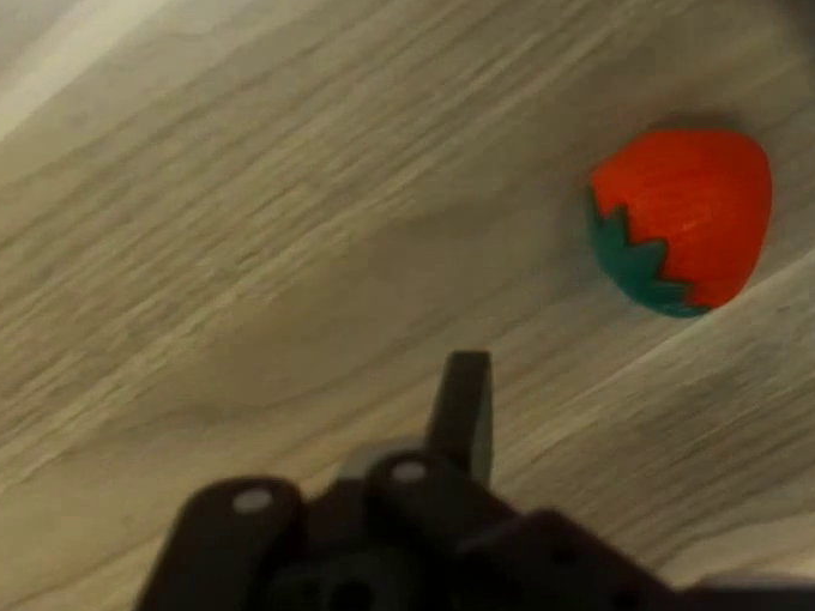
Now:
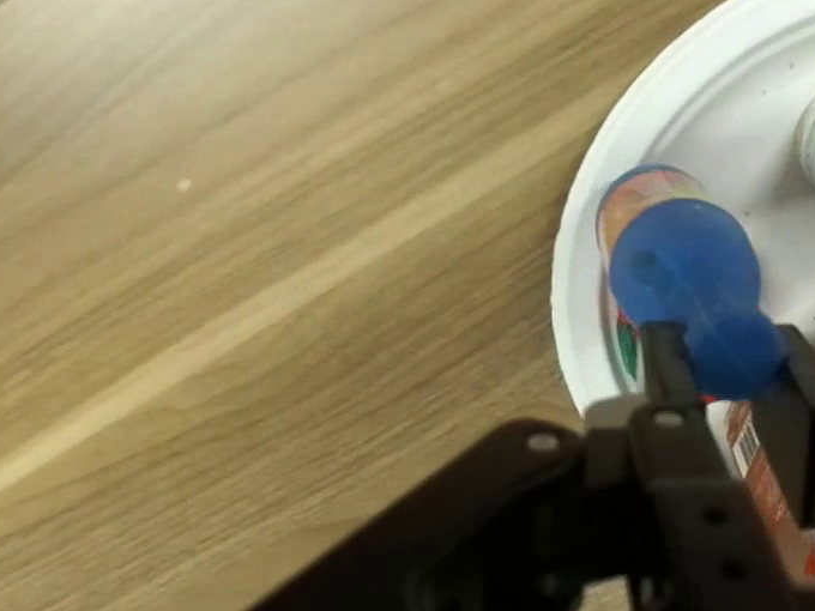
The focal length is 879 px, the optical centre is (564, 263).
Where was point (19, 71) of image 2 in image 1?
out of view
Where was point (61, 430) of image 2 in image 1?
[17, 84]
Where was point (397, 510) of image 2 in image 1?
on the gripper
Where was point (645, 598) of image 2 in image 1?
on the gripper
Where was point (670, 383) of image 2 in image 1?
on the gripper
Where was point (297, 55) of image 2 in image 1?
out of view
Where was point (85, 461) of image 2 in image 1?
[59, 136]
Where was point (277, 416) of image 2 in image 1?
[341, 37]
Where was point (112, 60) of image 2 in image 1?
out of view
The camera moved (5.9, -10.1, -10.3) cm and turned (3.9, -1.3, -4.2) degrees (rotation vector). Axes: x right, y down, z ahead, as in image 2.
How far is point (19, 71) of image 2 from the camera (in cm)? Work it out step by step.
In image 1: out of view, so can't triangulate
Estimated depth ≈ 27.3 cm
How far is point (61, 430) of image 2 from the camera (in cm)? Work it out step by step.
In image 1: (17, 84)
Lens distortion: small
Corrected for the turn = (17, 84) rotated by (-3.9, 1.3, 4.2) degrees = (63, 110)
Parallax in y = 110 − 430 = -320 px
Pixels from centre = 110 − 263 = -153 px
Depth = (focal length × move down − pixels from centre × move ahead) / parallax = (879 × (-10.1) − (-153) × (-10.3)) / (-320) = (-8877.9 − 1575.9) / (-320) = -10453.8 / (-320) = 32.7 cm
